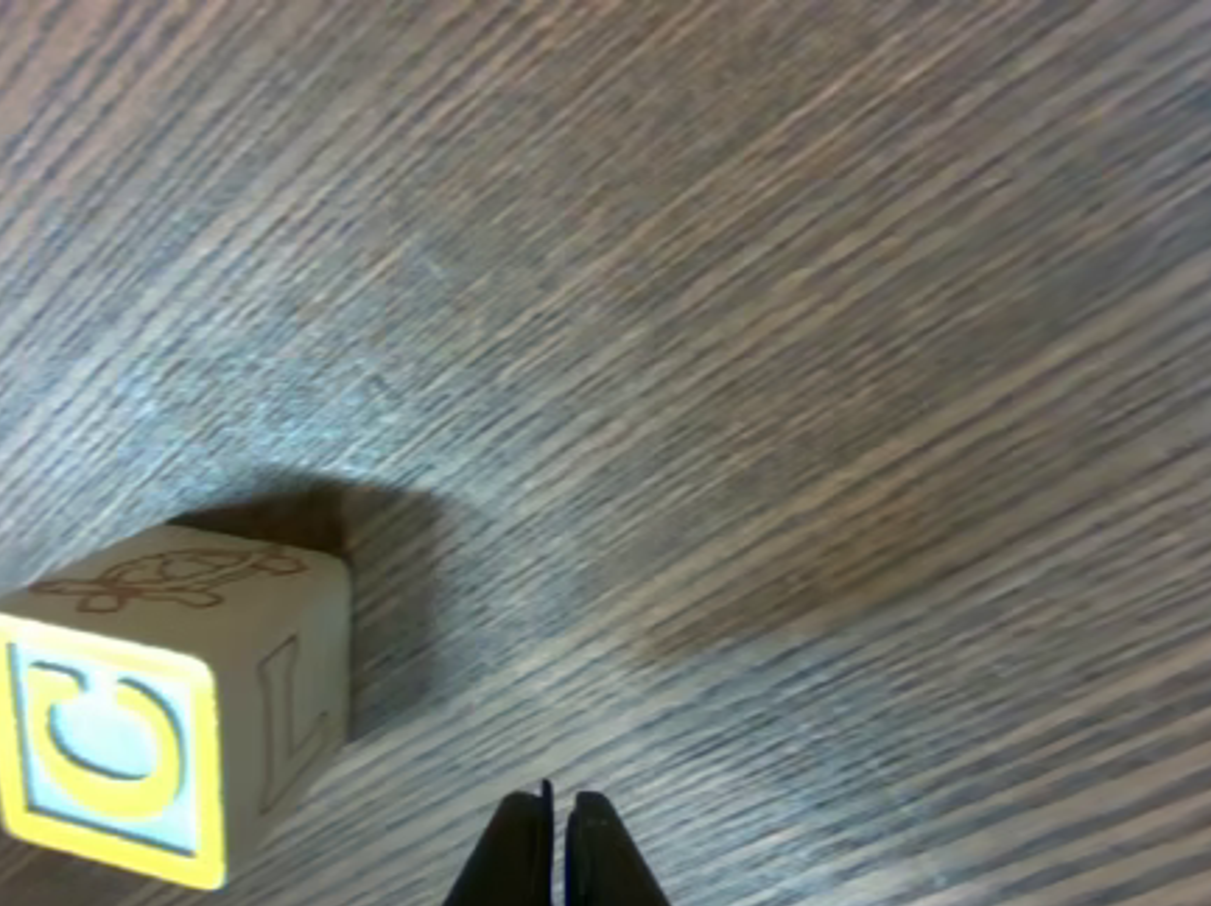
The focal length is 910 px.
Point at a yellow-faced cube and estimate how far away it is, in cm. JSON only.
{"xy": [163, 655], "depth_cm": 9.0}
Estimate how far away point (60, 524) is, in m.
0.13
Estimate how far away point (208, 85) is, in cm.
10.2
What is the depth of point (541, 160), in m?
0.10
